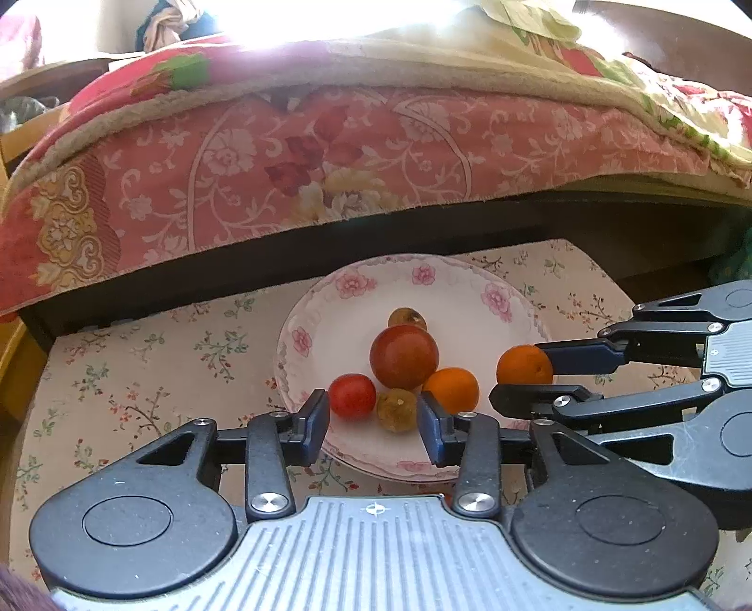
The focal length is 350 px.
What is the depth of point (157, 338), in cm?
26.2
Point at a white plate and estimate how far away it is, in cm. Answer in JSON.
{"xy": [470, 305], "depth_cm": 26.6}
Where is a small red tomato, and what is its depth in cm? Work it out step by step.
Pixel: (351, 396)
Endpoints: (352, 373), (352, 421)
Span in pixels = 421 - 373 = 48 px
Actual span ≈ 2.8 cm
Depth = focal length × actual span / span in pixels = 350 × 2.8 / 48 = 20.4 cm
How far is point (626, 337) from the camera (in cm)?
13.8
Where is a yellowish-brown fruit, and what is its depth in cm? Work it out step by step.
Pixel: (397, 411)
Endpoints: (396, 388), (396, 433)
Span in pixels = 433 - 388 = 45 px
Actual span ≈ 2.6 cm
Depth = focal length × actual span / span in pixels = 350 × 2.6 / 45 = 20.2 cm
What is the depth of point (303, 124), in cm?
24.5
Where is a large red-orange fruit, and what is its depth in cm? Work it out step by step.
Pixel: (404, 357)
Endpoints: (378, 381), (427, 332)
Span in pixels = √((427 - 378)² + (381 - 332)²) = 69 px
Actual span ≈ 4.1 cm
Depth = focal length × actual span / span in pixels = 350 × 4.1 / 69 = 20.8 cm
